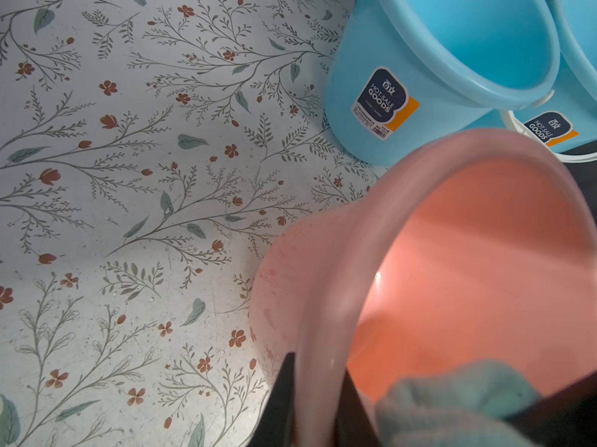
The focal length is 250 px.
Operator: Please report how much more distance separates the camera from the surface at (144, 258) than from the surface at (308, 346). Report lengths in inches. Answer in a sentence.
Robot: The surface at (144, 258) sits 7.5 inches further back.
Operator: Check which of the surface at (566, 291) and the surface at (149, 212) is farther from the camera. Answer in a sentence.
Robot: The surface at (149, 212) lies farther out.
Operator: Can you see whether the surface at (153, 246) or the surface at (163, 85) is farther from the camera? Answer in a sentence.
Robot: It would be the surface at (163, 85).
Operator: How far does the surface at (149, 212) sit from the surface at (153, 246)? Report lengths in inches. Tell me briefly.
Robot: About 1.4 inches.
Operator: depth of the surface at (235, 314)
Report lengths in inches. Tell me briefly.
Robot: Somewhere near 10.5 inches.
